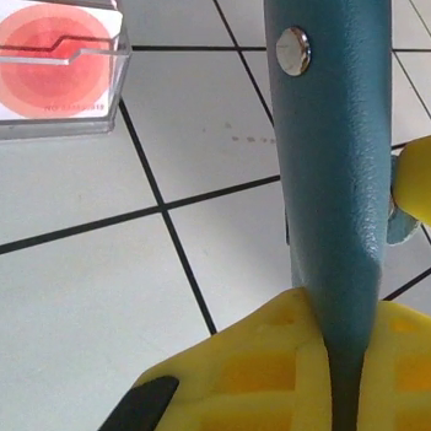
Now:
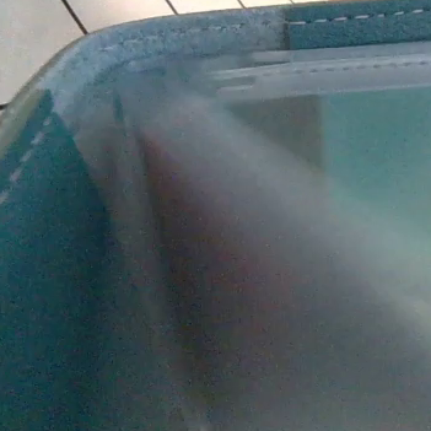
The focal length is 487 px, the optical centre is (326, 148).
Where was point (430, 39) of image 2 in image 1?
out of view
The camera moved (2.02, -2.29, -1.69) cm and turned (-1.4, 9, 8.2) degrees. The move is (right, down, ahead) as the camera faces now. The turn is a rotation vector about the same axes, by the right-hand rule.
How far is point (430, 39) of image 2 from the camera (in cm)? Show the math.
Match in image 1: out of view, so can't triangulate
Depth by eye ≈ 7.4 cm
